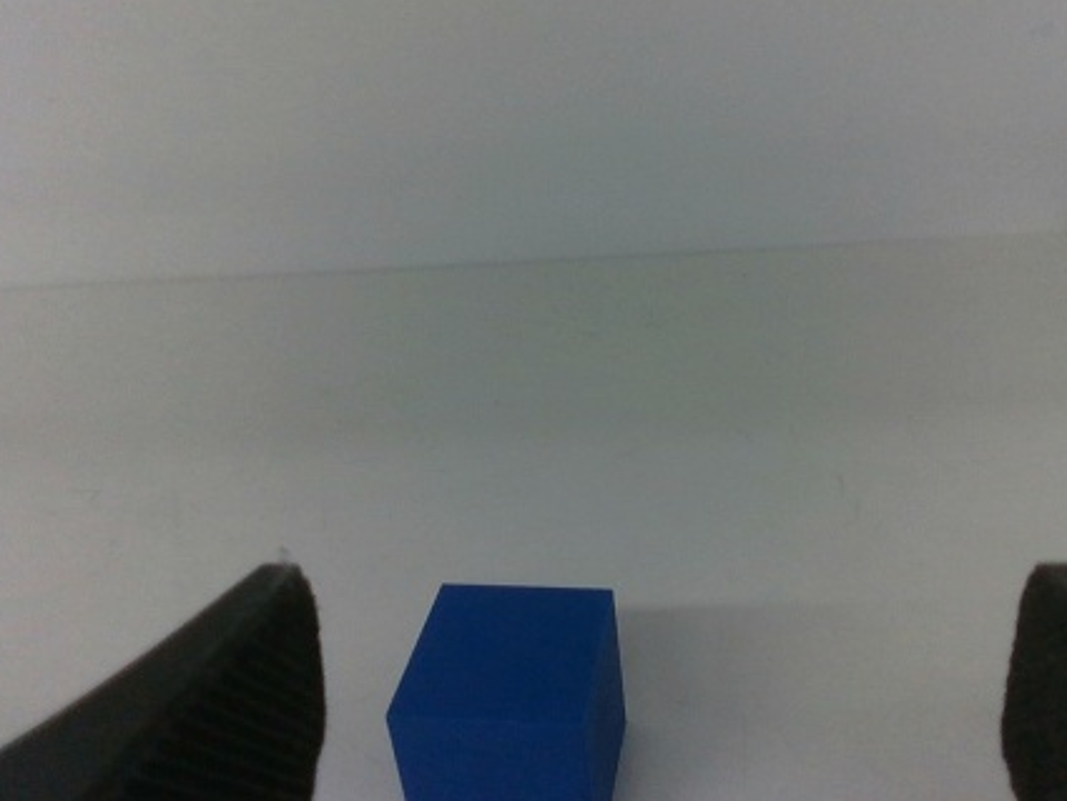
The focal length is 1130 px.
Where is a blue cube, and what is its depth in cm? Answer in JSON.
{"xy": [508, 714], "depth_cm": 27.7}
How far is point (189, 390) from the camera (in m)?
0.539
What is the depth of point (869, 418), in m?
0.470
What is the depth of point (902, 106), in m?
0.589
